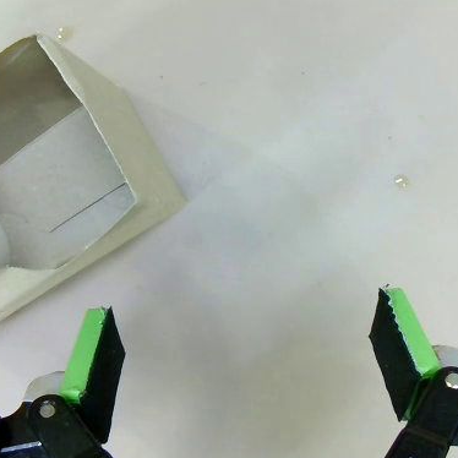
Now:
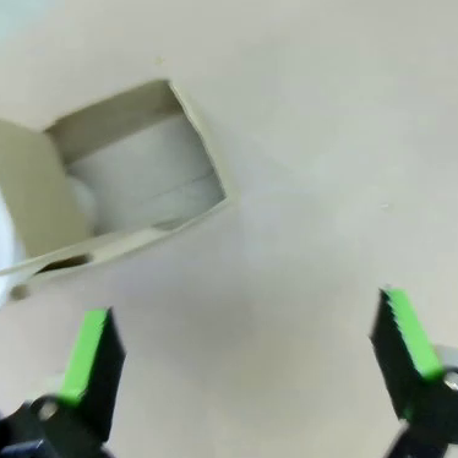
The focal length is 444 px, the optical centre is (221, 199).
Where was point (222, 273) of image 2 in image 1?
[177, 308]
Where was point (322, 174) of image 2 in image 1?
[297, 148]
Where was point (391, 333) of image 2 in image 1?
on the gripper
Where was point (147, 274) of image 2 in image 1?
[80, 320]
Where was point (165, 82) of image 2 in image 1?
[37, 46]
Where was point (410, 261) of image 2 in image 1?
[441, 253]
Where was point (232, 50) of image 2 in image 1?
[151, 5]
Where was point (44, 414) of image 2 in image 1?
on the gripper
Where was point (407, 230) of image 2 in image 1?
[430, 210]
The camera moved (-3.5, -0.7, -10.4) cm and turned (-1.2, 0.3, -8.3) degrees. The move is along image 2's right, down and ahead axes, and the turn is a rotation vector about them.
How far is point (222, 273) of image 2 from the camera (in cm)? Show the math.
Match in image 1: (177, 308)
Lens distortion: small
Without the rotation = (177, 308) rotated by (1.2, -0.3, 8.3) degrees = (160, 291)
Disparity in x = 160 - 222 = -62 px
Pixels from centre = 160 - 221 = -61 px
Depth = (focal length * move right - pixels from centre * move ahead) / disparity = (444 * (-3.5) - (-61) * (-10.4)) / (-62) = (-1554 - 634.4) / (-62) = -2188.4 / (-62) = 35.3 cm
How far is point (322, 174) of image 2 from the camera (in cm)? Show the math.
Match in image 1: (297, 148)
Lens distortion: small
Without the rotation = (297, 148) rotated by (1.2, -0.3, 8.3) degrees = (302, 150)
Disparity in y = 150 - 174 = -24 px
Pixels from centre = 150 - 199 = -49 px
Depth = (focal length * move down - pixels from centre * move ahead) / disparity = (444 * (-0.7) - (-49) * (-10.4)) / (-24) = (-310.8 - 509.6) / (-24) = -820.4 / (-24) = 34.2 cm
